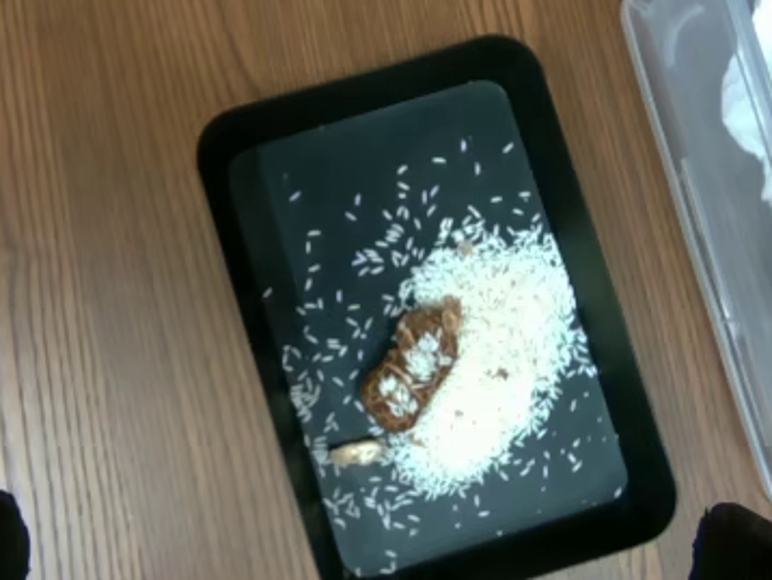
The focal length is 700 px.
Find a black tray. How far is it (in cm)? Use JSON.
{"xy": [309, 149], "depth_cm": 39.7}
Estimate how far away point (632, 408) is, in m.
0.379
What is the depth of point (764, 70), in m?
0.308
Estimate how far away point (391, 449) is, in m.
0.386
